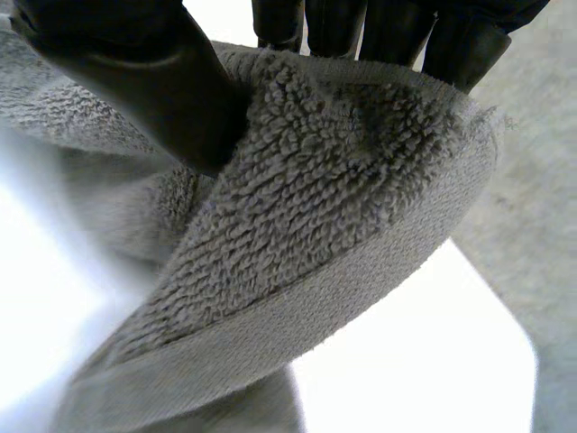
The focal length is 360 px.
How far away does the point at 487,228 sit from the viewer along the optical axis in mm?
597

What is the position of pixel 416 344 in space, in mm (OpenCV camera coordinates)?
(165, 164, 443)

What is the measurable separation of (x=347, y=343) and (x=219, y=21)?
1.897 feet

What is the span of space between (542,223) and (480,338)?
8.10 inches

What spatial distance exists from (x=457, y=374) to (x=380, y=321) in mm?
129

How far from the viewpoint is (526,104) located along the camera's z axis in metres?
0.52

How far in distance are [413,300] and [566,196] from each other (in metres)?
0.28

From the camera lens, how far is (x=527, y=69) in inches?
19.91

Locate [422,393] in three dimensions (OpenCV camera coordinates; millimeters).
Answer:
(158, 208, 406)

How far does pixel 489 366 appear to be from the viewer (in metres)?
0.49

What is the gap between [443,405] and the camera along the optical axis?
1.354ft

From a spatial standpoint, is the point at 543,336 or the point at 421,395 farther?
the point at 543,336

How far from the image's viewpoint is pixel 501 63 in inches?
20.58

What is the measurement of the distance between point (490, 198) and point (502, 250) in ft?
0.30

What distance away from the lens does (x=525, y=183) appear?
546 millimetres

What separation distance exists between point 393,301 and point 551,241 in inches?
11.57

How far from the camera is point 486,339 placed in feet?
1.73

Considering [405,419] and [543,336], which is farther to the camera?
[543,336]

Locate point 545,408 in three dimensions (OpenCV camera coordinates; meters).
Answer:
(0.451, 0.337, 0.611)

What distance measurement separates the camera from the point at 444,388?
1.401 ft
